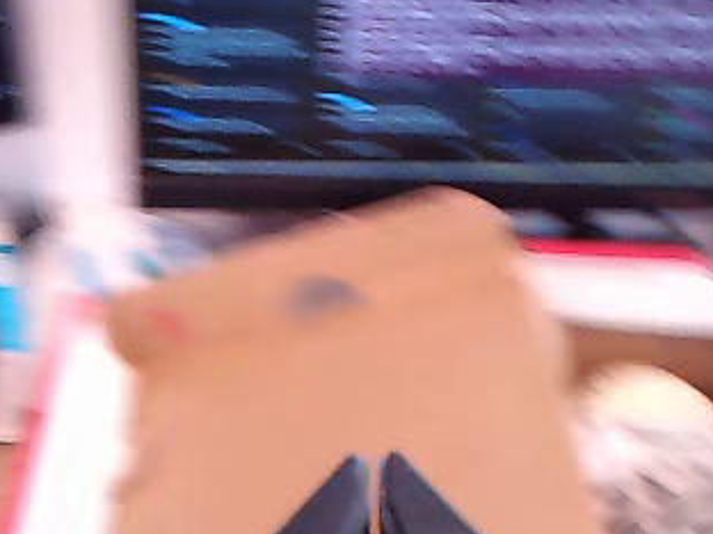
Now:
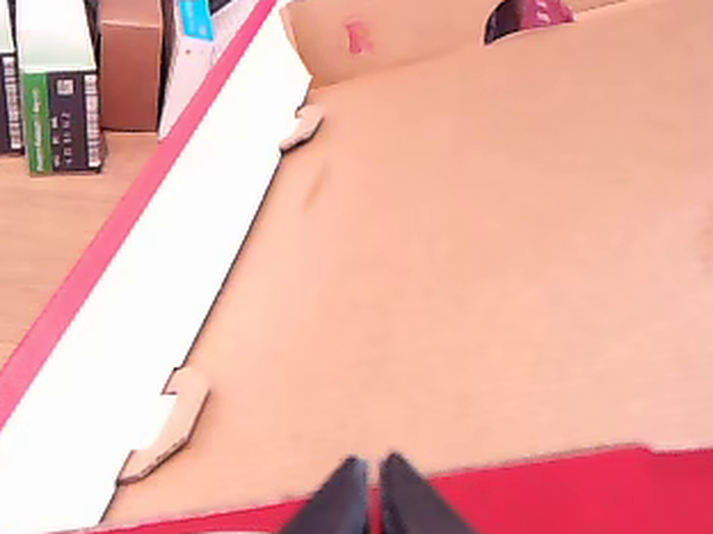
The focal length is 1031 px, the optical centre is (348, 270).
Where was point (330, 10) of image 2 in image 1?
[145, 308]
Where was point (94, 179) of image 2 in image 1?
out of view
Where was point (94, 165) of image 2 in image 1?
out of view
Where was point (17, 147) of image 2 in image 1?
out of view
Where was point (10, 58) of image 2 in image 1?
out of view
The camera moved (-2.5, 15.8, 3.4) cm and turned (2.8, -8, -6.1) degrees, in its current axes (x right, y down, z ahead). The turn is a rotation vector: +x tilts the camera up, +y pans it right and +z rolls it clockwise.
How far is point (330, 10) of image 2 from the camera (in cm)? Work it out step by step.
Same point in image 1: (145, 308)
Lens distortion: small
Without the rotation = (145, 308) rotated by (-2.8, 8, 6.1) degrees = (285, 344)
Disparity in y = 344 - 10 = 334 px
Pixels from centre = 344 - 270 = 74 px
Depth = (focal length · move down - pixels from centre · move ahead) / disparity = (1031 · 15.8 - 74 · 3.4) / 334 = (16289.8 - 251.6) / 334 = 16038.2 / 334 = 48.0 cm
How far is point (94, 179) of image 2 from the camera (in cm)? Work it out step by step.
Same point in image 1: out of view, so can't triangulate
Estimated depth ≈ 45.7 cm
